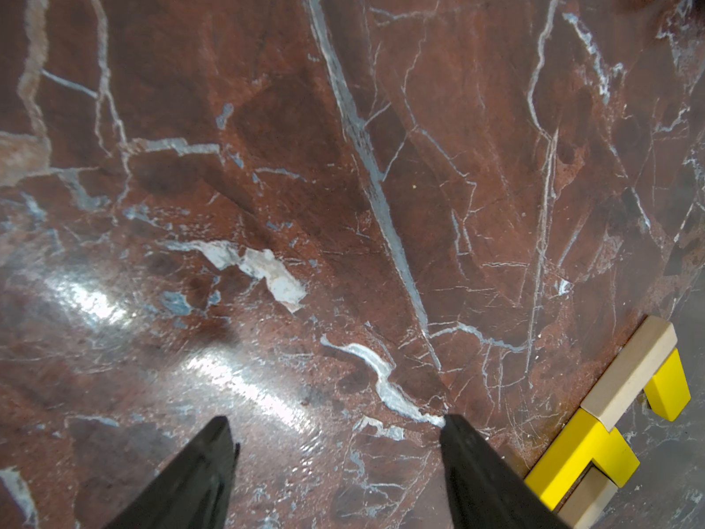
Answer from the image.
**Which way, and how far, should the hand shift sideways to be centered on the yellow block seen at (666, 390)? Roughly is fine.**
Right: 28 cm.

**What's the approach-axis offset to the yellow block seen at (666, 390) from the fingertips? Roughly is fine.**
~12 cm.

**By how much should the gripper move forward to bring its tips level with the tan block seen at (648, 348)? Roughly is fine.**
~11 cm.

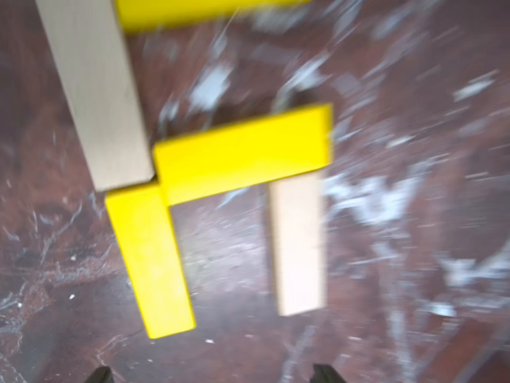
**Which way, and how far, should the hand shift sideways to be centered on the yellow block seen at (137, 210)? Roughly is fine.**
Left: 4 cm.

**What's the approach-axis offset to the yellow block seen at (137, 210) from the fingertips? Roughly is fine.**
~7 cm.

